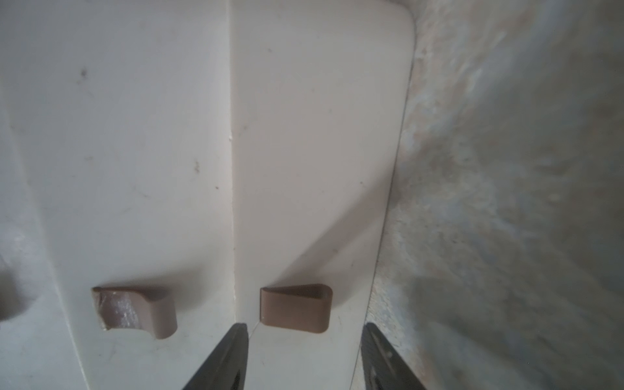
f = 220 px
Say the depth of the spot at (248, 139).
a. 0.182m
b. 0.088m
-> b
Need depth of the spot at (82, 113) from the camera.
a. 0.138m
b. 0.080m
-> b
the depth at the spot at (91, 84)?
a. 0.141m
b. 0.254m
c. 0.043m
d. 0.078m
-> d
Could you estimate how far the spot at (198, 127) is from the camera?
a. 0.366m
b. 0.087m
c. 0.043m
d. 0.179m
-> b
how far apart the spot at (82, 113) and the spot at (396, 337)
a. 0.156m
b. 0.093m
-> a
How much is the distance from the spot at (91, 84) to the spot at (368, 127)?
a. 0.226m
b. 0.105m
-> b
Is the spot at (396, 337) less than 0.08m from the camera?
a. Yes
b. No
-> b
